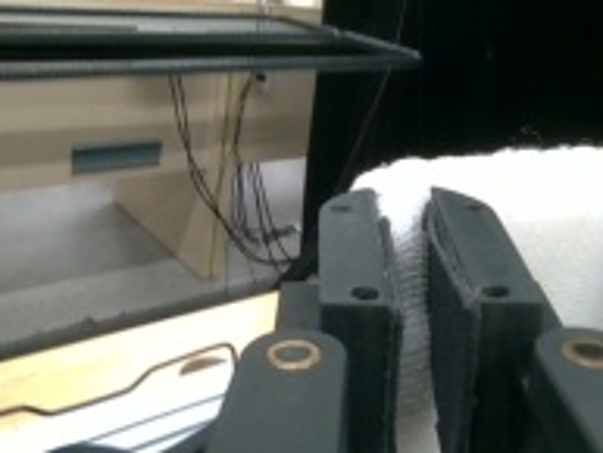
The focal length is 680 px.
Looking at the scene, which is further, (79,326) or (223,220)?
(223,220)

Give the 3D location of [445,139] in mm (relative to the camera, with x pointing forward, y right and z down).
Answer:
(1549, 333, -203)

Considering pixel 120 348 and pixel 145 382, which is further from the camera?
pixel 120 348

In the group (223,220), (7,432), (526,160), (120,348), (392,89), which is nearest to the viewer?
(526,160)

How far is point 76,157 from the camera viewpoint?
4.794 feet

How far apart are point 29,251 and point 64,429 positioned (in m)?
1.472

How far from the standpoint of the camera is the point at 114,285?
5.606 ft

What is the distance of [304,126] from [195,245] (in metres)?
0.427

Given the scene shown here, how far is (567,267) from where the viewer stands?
11.5cm

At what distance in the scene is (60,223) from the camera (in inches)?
77.09

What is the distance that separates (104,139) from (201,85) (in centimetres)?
25.1

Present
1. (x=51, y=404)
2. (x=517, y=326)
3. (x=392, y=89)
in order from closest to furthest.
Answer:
(x=517, y=326) → (x=51, y=404) → (x=392, y=89)

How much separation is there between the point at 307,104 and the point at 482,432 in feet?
5.579

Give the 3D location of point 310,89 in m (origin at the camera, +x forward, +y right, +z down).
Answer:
(1.728, 0.025, -0.353)

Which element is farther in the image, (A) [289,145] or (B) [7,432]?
(A) [289,145]

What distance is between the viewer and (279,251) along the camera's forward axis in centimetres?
195.1

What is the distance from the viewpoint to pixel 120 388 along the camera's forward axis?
488 millimetres

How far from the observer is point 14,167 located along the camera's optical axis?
1387mm

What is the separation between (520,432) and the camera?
7.8cm

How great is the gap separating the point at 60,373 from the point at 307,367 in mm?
478

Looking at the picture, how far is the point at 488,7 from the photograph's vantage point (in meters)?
1.413

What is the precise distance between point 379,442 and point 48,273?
1.756 m

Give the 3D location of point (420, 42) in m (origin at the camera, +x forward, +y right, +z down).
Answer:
(1.450, 0.259, -0.401)
